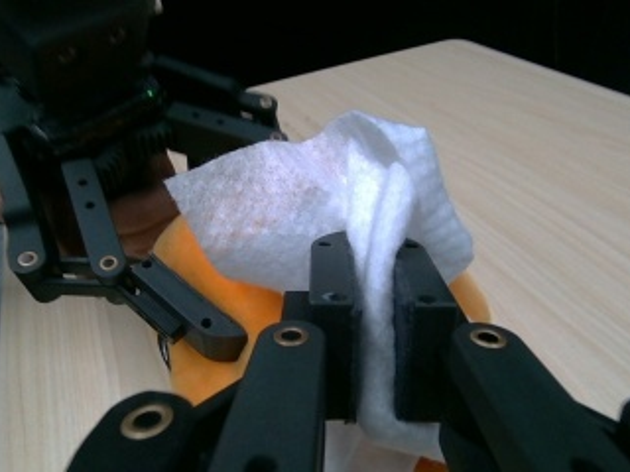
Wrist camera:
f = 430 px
| range to the wipe located at (298,197) (cm) | 11 |
| range to the spot at pixel (526,134) (cm) | 40 |
| range to the spot at pixel (609,203) (cm) | 31 |
| range to the spot at pixel (300,225) (cm) | 11 |
